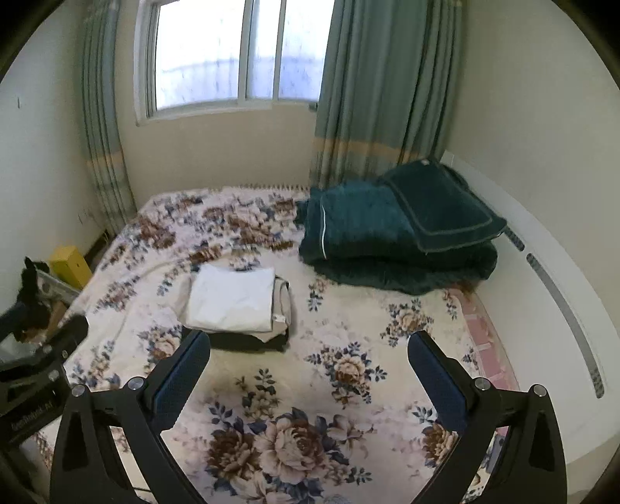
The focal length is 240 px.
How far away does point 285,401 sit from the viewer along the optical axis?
21.33 inches

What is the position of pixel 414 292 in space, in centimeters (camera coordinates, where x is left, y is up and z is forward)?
(-39.1, -10.9, 82.2)

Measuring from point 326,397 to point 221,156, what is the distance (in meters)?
1.455

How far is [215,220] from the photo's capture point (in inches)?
42.13

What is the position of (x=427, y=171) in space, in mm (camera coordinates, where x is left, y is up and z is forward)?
(-541, 416, 938)

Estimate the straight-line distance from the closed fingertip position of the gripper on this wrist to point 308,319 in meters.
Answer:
0.625

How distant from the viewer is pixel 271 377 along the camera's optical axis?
588 millimetres

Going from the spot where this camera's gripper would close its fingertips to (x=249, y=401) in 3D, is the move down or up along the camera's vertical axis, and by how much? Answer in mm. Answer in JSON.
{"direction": "down", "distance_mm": 319}

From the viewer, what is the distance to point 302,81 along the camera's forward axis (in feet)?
3.831

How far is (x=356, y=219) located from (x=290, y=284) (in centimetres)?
32.5

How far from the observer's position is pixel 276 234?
3.363 feet

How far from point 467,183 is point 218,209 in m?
1.301

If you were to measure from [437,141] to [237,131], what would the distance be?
1.260m

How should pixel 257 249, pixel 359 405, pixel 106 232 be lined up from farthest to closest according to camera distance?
pixel 106 232 → pixel 257 249 → pixel 359 405

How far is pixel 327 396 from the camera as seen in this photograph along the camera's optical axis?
56.3cm

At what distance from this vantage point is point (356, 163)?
1374 mm

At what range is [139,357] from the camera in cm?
54.4

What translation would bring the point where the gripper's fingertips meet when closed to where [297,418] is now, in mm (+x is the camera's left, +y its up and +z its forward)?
(30, -354, 377)

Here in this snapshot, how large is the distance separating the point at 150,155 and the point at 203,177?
0.478 meters

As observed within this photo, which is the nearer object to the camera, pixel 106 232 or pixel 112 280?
pixel 112 280

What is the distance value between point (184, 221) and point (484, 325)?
4.751ft

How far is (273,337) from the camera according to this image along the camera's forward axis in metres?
0.565

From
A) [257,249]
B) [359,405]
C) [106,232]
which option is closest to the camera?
[359,405]

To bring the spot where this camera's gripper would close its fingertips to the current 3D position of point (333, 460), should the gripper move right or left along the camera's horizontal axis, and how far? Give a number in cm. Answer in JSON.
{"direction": "right", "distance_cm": 5.8}

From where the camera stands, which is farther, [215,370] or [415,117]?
[415,117]

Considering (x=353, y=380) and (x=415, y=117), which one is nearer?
(x=353, y=380)

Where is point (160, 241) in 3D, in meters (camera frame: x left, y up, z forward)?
(0.674, 0.099, 0.931)
